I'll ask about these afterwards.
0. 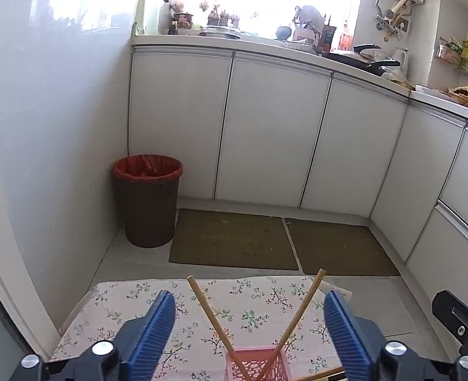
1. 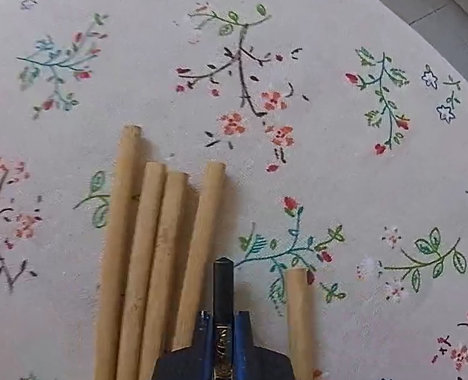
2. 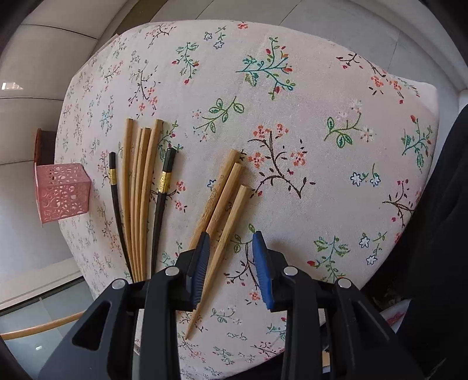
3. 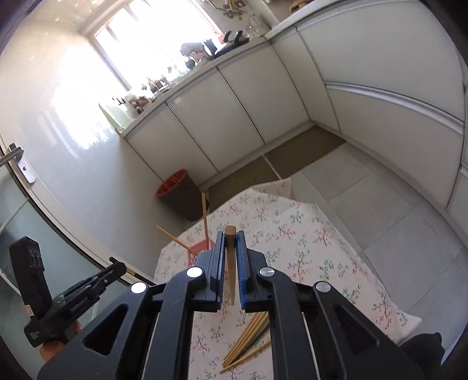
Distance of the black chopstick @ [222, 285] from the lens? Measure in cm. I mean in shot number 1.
It's about 12.1 centimeters away.

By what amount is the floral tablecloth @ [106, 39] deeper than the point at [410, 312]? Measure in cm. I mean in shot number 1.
It's 2.2 centimeters farther away.

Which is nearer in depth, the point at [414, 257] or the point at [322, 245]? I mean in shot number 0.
The point at [414, 257], by the look of it.

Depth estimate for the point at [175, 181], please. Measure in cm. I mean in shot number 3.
126.4 centimeters, roughly.

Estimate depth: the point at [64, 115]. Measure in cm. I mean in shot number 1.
Somewhere near 14.2 centimeters.

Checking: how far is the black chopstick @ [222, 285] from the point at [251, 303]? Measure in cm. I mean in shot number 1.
About 1.5 centimeters.

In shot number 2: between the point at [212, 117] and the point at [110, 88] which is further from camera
That would be the point at [110, 88].

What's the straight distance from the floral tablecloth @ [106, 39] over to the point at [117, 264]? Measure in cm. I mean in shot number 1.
They're about 10.2 centimeters apart.

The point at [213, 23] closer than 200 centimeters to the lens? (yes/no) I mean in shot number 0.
yes

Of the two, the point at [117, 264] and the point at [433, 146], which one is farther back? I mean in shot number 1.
The more distant is the point at [433, 146].

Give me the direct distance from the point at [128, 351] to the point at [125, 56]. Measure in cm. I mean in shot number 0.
Roughly 105.6 centimeters in a straight line.

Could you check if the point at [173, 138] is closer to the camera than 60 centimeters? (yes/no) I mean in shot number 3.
no

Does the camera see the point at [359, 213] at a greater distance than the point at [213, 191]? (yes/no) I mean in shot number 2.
no

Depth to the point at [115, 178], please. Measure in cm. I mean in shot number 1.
Approximately 13.1 centimeters.

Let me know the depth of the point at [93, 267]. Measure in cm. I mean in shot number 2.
About 29.2 centimeters.

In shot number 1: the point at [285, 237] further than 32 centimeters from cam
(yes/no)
no

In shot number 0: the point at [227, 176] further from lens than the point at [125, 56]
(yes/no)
yes

